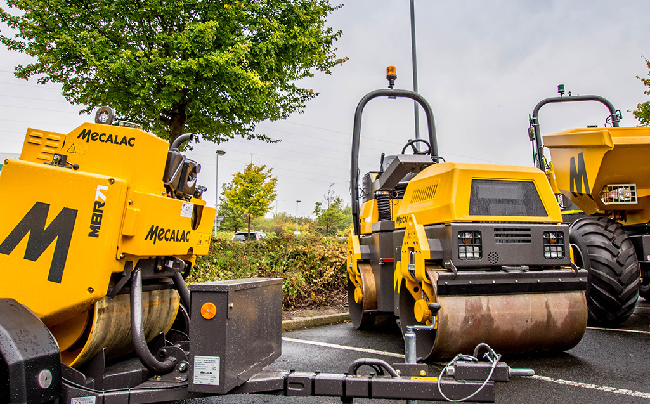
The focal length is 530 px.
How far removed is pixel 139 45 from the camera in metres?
11.0

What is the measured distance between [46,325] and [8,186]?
2.84 ft

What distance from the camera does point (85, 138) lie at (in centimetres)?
341

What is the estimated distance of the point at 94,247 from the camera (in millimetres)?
3073

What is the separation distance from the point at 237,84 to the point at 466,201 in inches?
266

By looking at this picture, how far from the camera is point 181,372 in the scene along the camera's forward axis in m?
3.60

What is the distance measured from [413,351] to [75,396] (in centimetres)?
191

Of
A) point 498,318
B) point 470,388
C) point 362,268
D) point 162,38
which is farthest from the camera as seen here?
point 162,38

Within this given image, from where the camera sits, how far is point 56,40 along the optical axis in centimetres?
998

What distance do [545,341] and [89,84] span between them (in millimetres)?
9920

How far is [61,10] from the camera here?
10.5m

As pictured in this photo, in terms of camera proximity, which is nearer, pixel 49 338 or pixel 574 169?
pixel 49 338

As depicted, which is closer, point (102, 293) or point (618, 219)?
point (102, 293)

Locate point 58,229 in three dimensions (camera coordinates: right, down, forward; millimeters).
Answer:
(-1552, 150, 3123)

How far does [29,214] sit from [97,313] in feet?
2.39

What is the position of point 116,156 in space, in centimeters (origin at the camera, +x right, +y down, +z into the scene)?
(-133, -30, 337)

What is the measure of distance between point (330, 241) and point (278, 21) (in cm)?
494

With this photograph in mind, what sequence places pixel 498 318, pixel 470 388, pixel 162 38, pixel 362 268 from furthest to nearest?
pixel 162 38 → pixel 362 268 → pixel 498 318 → pixel 470 388

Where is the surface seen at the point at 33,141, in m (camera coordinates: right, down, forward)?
(-1.92, -0.40, 3.47)

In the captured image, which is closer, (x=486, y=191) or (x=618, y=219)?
(x=486, y=191)

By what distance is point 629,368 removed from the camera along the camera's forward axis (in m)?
5.19

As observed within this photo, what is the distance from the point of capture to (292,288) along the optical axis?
939cm

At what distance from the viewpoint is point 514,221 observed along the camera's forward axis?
5248 mm
